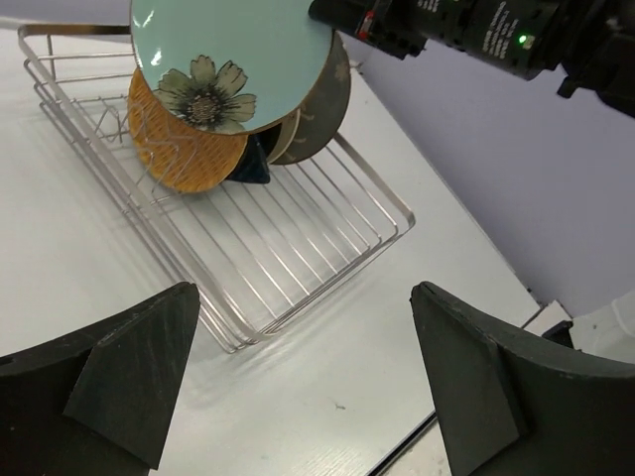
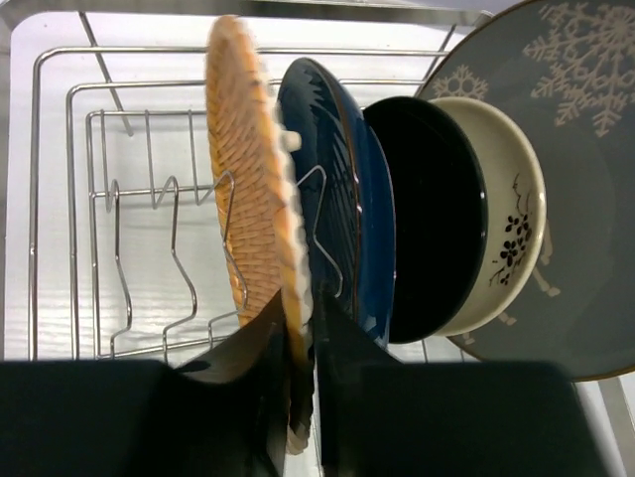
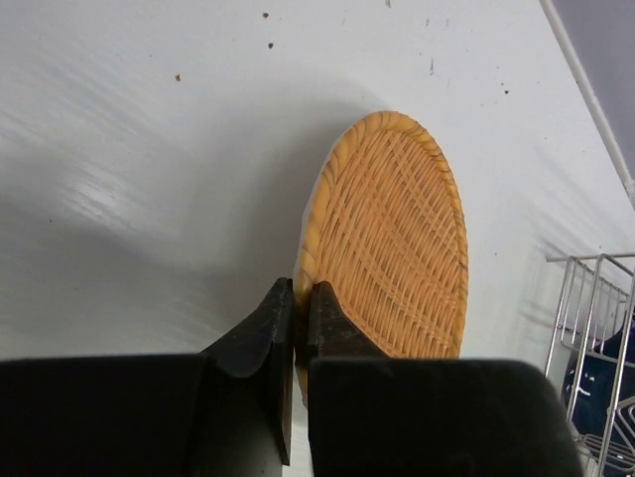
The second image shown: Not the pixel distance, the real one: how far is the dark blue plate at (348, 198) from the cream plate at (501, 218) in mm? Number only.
99
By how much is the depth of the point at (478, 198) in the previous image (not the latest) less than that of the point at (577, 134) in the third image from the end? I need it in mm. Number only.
545
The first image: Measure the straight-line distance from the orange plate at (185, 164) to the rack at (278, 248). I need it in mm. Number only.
158
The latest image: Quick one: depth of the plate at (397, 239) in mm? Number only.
218
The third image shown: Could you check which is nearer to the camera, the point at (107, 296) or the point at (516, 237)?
point at (107, 296)
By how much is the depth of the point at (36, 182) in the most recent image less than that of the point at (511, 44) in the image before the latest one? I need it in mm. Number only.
101
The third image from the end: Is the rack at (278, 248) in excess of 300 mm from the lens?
yes
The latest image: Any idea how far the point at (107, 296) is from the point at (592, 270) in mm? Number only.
469
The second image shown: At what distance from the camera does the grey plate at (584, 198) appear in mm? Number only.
204
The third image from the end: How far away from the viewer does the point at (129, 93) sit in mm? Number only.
476
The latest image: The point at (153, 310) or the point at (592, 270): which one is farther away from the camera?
point at (592, 270)
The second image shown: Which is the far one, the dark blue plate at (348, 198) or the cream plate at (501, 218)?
cream plate
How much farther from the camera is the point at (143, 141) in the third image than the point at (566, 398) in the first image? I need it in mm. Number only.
91
